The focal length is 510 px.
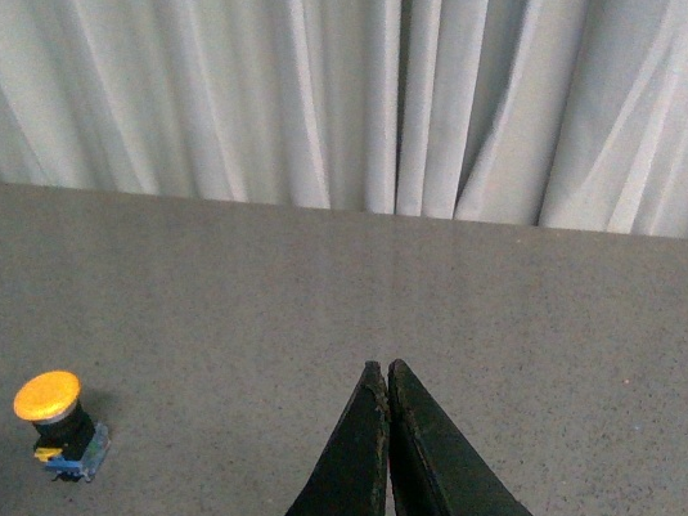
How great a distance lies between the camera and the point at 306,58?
22.03 inches

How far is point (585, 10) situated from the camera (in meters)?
0.487

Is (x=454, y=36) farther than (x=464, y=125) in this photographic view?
No

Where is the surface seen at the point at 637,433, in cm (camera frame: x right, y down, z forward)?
(21.1, 12.6, 36.5)

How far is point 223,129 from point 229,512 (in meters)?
0.473

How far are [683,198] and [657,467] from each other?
358mm

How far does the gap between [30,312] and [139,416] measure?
20.8 centimetres

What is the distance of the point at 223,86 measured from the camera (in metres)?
0.628

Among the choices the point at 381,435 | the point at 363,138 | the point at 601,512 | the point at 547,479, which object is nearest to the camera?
the point at 381,435

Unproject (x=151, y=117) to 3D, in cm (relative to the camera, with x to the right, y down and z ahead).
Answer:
(-26.0, -18.9, 68.7)

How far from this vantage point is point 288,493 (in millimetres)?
336

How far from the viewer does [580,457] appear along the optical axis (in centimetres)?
35.0

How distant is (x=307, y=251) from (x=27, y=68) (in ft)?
1.494

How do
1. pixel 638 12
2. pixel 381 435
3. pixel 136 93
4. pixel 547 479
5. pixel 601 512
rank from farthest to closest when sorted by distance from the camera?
pixel 136 93 > pixel 638 12 > pixel 547 479 > pixel 601 512 > pixel 381 435

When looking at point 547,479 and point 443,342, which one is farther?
point 443,342

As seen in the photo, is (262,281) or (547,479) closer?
(547,479)

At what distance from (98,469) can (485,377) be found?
0.300 meters

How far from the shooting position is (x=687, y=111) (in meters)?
0.512

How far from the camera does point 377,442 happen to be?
0.244ft

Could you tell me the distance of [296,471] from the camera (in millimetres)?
350

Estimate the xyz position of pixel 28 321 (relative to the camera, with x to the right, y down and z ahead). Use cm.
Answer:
(-31.0, 6.2, 50.0)

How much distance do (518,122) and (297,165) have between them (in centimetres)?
26.7

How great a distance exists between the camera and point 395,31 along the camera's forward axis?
52.3 centimetres
